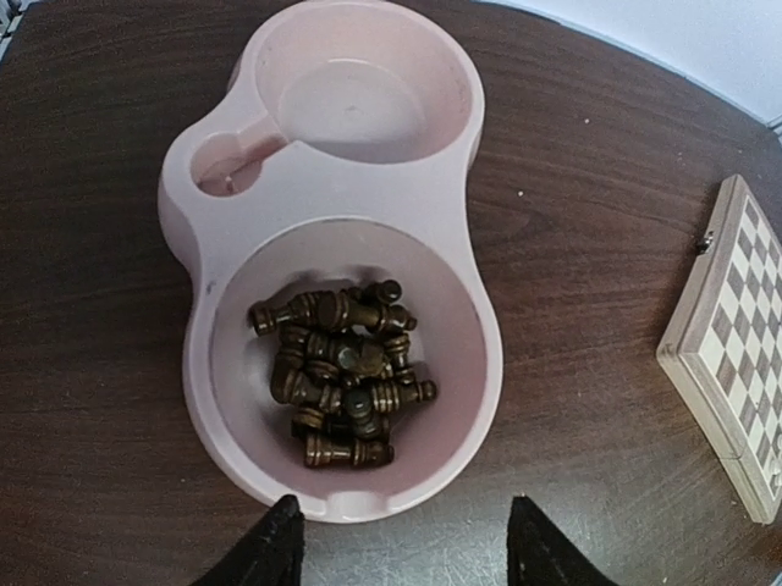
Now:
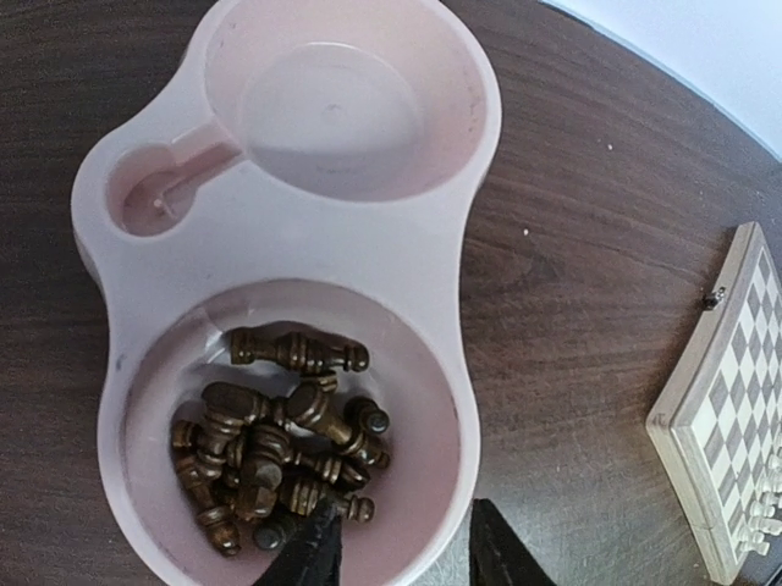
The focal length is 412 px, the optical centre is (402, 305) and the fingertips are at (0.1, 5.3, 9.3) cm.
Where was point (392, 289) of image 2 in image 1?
[415, 223]
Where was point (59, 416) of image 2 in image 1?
[138, 369]
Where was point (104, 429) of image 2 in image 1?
[196, 343]
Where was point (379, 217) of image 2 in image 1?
[399, 174]
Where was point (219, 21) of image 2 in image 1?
[260, 45]
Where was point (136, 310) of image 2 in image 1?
[222, 247]
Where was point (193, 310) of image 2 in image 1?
[268, 244]
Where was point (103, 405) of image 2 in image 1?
[194, 325]
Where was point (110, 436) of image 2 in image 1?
[201, 348]
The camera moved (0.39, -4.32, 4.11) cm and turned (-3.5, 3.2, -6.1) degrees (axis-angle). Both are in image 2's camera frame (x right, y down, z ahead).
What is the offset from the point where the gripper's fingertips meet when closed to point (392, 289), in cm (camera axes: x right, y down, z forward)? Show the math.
In image 1: (415, 223)
Lens distortion: small
With the camera's turn undone = (415, 223) rotated by (3.5, -3.2, 6.1) degrees = (402, 197)
Parallax in y = 197 − 289 = -92 px
Pixels from centre = 197 − 305 = -108 px
Depth = (focal length × move down − pixels from centre × move ahead) / parallax = (412 × (-4.32) − (-108) × 4.11) / (-92) = (-1779.84 − (-443.88)) / (-92) = -1335.96 / (-92) = 14.5 cm
Right of the camera = (x − centre x) × depth / focal length = (392 − 402) × 14.5 / 412 = -0.4 cm
Down from the camera = (y − centre y) × depth / focal length = (289 − 305) × 14.5 / 412 = -0.6 cm
From the fingertips = (right, down, depth) − fingertips = (-0.4, -0.6, 14.5) − (0.1, 5.3, 9.3) = (-0.5, -5.9, 5.2) cm
Between the fingers? no
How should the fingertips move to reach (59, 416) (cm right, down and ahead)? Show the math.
In image 1: (138, 369)
Lens distortion: too large to triangulate
Estimated depth ≈ 13.6 cm
Right of the camera ≈ -15.4 cm
Down from the camera ≈ 5.0 cm
From the fingertips = (right, down, depth) − fingertips = (-15.4, 5.0, 13.6) − (0.1, 5.3, 9.3) = (-15.5, -0.3, 4.3) cm
Between the fingers? no
